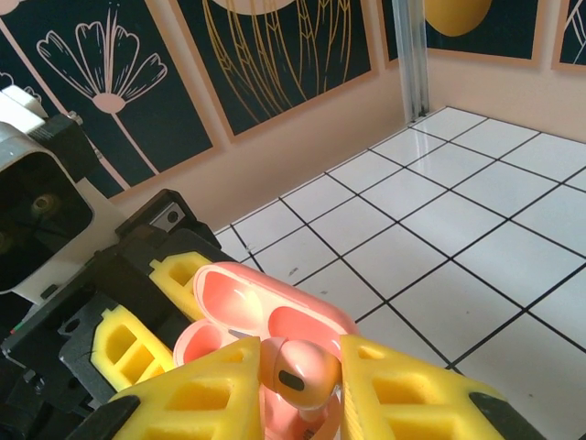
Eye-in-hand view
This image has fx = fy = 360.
How far off is pixel (309,155) from whoever took this picture? A rough figure will do.
74 centimetres
am i right that pixel (77,391) is further from camera than pixel (27,332)
yes
Checking: how far is pixel (46,224) from pixel (309,155)? A rough figure will do.
65 centimetres
Which one's further back, pixel (483,382) or pixel (105,348)?
pixel (483,382)
How far is pixel (495,130) from me, looking through this camera? A rough figure will do.
62 centimetres
Say how far pixel (483,382) is from pixel (105,348). A rough figure will do.
33 centimetres
Estimate the real-world distance between pixel (77,391) and pixel (495,130). A rough figure will do.
69 centimetres
Camera-to-pixel (46,224) range? A rough figure will do.
12 centimetres
